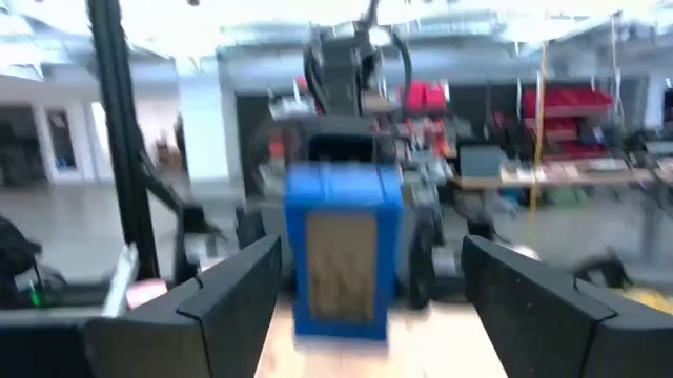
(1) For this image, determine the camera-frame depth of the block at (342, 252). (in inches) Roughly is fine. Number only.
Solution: 4
